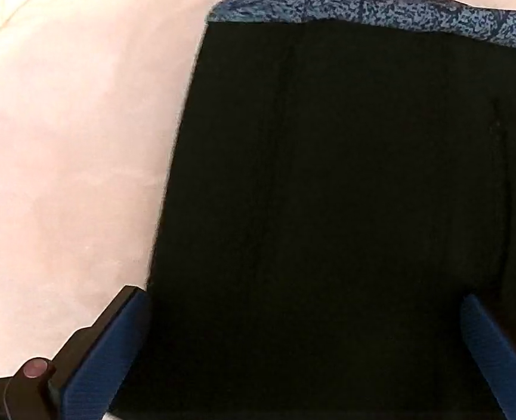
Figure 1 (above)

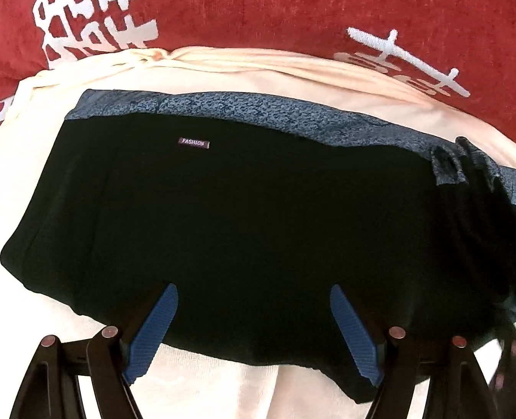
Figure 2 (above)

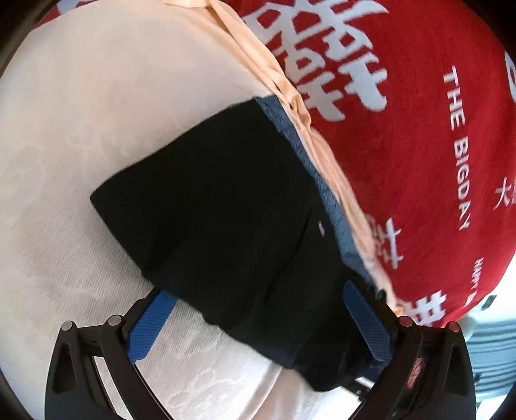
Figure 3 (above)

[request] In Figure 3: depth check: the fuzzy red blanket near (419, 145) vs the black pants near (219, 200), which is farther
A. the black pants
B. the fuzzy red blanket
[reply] B.
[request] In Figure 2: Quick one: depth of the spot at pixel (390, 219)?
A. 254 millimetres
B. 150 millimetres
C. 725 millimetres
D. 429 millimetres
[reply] B.
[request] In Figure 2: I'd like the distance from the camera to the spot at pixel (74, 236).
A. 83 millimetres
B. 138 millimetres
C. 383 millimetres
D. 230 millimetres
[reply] B.
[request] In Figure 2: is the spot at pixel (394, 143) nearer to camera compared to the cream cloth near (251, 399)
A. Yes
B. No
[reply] B.
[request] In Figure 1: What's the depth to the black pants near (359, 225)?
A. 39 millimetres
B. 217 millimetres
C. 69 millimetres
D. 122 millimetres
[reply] D.
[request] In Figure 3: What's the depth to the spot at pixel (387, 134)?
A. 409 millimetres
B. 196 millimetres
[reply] B.
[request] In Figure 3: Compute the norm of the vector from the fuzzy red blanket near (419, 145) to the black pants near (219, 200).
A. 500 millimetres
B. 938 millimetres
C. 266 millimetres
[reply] C.
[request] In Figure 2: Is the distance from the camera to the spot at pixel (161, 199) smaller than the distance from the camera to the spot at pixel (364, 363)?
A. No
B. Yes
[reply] A.
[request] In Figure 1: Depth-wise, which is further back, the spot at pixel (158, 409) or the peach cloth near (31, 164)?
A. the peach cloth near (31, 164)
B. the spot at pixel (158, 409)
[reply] A.
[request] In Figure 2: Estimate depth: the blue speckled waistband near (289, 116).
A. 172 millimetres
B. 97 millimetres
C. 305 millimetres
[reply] A.
